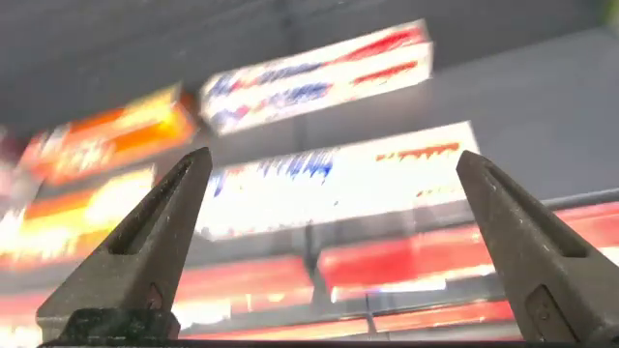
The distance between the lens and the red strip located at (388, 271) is 24 cm.
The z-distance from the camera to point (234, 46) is 38 cm.
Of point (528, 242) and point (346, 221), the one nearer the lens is point (528, 242).
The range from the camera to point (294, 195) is 22 cm.
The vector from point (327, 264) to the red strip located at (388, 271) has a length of 5 cm.
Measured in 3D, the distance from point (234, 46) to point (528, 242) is 37 cm.
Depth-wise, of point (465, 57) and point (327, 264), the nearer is point (327, 264).
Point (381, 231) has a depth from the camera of 24 cm.
